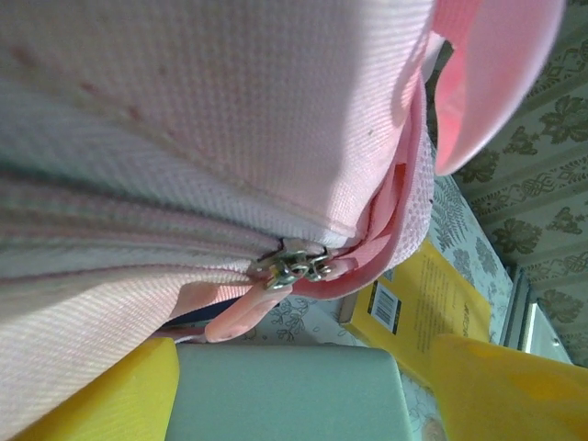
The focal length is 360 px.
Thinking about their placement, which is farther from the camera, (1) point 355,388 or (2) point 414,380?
(2) point 414,380

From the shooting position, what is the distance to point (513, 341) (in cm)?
48.9

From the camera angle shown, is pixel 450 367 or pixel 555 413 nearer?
pixel 555 413

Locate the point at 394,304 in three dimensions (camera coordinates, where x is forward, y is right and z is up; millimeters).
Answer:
(317, 86, -74)

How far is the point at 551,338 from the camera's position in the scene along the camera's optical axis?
586 millimetres

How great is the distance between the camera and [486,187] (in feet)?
1.92

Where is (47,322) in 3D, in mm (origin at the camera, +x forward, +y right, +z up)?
(53, -38, -15)

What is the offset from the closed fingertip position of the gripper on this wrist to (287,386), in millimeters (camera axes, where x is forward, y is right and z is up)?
(90, -7, -51)

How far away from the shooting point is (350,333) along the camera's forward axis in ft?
0.95

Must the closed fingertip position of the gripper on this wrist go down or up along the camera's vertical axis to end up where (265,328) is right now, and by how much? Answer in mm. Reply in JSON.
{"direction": "down", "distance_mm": 37}

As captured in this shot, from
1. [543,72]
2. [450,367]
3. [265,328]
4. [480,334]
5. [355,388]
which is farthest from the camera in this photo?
[543,72]

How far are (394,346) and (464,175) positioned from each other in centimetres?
40.4

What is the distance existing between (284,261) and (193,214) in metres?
0.03

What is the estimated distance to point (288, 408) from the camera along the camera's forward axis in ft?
0.59

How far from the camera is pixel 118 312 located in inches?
2.51

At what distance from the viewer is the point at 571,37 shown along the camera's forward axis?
457 mm

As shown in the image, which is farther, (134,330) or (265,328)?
(265,328)

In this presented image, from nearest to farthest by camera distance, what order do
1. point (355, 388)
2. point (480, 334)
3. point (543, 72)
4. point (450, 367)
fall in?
point (450, 367) → point (355, 388) → point (480, 334) → point (543, 72)

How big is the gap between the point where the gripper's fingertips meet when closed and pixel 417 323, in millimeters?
267

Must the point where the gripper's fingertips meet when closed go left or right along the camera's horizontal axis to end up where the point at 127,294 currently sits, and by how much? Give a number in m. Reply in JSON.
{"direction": "left", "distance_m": 0.032}

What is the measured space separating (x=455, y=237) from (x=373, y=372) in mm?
316

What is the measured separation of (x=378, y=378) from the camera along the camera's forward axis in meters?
0.23

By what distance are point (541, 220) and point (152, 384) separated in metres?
0.64

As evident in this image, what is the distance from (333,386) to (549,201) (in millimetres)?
514

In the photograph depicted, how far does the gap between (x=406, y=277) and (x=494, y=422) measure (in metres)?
0.29

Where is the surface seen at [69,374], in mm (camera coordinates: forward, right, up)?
(62, -40, -27)

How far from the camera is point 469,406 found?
74 millimetres
